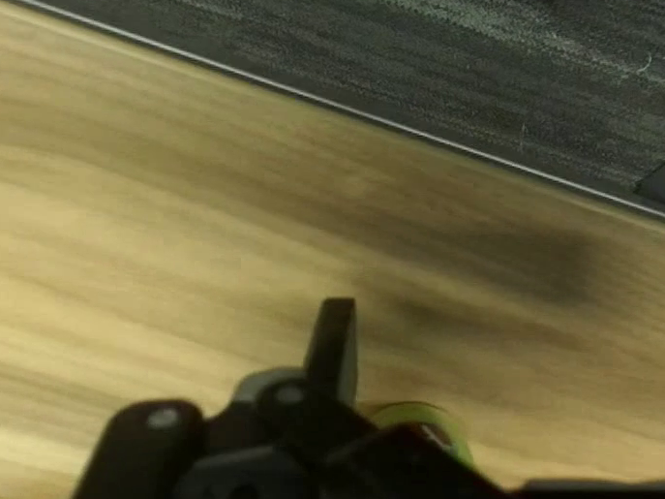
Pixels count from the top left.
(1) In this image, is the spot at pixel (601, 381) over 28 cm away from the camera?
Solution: No
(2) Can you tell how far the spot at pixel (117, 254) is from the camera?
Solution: The depth is 20.1 cm.
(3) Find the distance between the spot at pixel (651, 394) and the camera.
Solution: 21.0 cm or so.
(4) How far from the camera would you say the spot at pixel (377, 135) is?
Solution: Maybe 18.6 cm.
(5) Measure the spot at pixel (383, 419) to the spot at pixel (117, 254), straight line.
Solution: The distance is about 8.9 cm.
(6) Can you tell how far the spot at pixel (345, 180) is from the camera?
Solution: Estimated at 19.1 cm.
